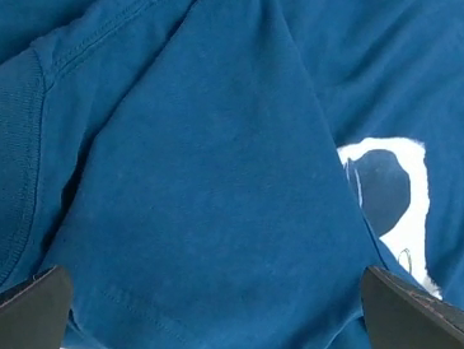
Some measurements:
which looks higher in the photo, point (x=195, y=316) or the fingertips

the fingertips

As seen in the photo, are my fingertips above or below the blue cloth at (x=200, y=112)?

below

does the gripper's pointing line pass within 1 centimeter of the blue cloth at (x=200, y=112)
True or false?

false

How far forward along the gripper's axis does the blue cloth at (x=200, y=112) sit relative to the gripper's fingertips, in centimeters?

10.7 centimeters

